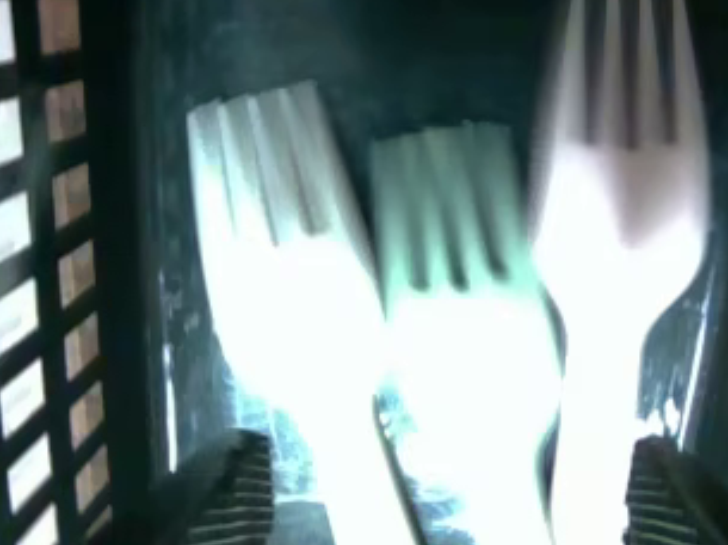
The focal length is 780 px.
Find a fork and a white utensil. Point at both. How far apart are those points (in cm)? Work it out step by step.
Fork: at (285, 247), depth: about 10.9 cm
White utensil: at (469, 328), depth: about 10.8 cm
Gap in the image plane: about 2.8 cm
Depth gap = 10.9 - 10.8 = 0.1 cm
Distance = sqrt(gap in the image plane^2 + depth gap^2) = sqrt(2.8^2 + 0.1^2) = 2.8 cm
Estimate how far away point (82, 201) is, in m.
0.114
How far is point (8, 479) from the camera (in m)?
0.102
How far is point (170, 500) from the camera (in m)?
0.077
